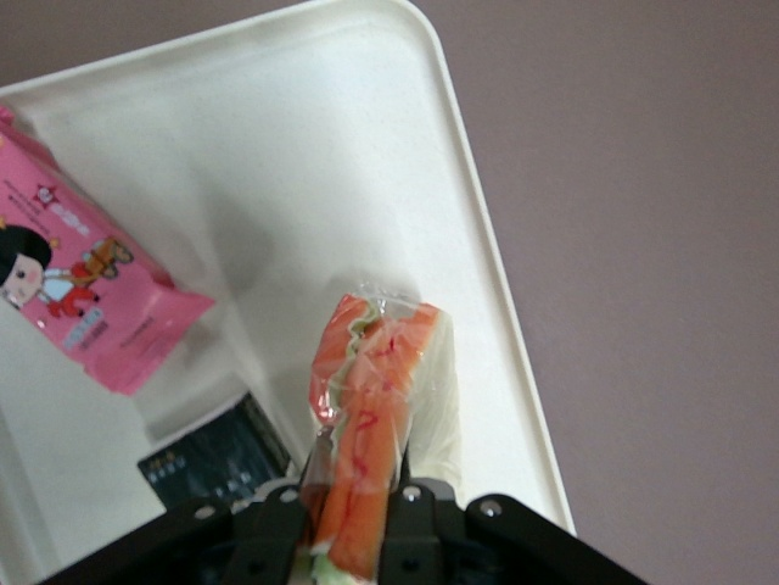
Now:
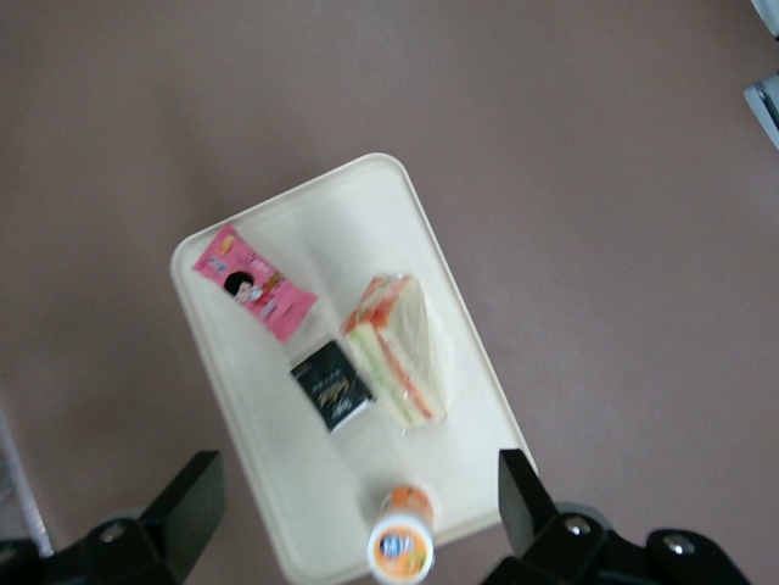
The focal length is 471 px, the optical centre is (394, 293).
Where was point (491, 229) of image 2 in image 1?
[590, 201]
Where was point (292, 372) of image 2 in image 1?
[141, 468]
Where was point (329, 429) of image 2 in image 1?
out of view
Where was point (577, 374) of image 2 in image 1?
[696, 490]
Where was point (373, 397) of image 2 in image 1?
hidden
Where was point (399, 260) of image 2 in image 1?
[400, 239]
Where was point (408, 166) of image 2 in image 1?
[444, 35]
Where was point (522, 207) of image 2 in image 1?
[657, 165]
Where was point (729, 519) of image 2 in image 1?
out of view
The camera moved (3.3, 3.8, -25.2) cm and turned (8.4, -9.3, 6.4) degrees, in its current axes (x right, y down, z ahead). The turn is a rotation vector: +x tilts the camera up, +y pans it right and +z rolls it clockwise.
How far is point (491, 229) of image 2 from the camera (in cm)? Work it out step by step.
In image 1: (590, 201)
Lens distortion: small
With the camera's turn undone = (590, 201) rotated by (-8.4, 9.3, -6.4) degrees = (673, 240)
Parallax in x = 673 − 491 = 182 px
Pixels from centre = 673 − 394 = 279 px
Depth = (focal length × move right − pixels from centre × move ahead) / parallax = (471 × 3.3 − 279 × (-25.2)) / 182 = (1554.3 − (-7030.8)) / 182 = 8585.1 / 182 = 47.2 cm
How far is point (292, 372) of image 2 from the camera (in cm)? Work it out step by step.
In image 1: (141, 468)
Lens distortion: small
With the camera's turn undone = (141, 468) rotated by (-8.4, 9.3, -6.4) degrees = (243, 560)
Parallax in y = 560 − 372 = 188 px
Pixels from centre = 560 − 293 = 267 px
Depth = (focal length × move down − pixels from centre × move ahead) / parallax = (471 × 3.8 − 267 × (-25.2)) / 188 = (1789.8 − (-6728.4)) / 188 = 8518.2 / 188 = 45.3 cm
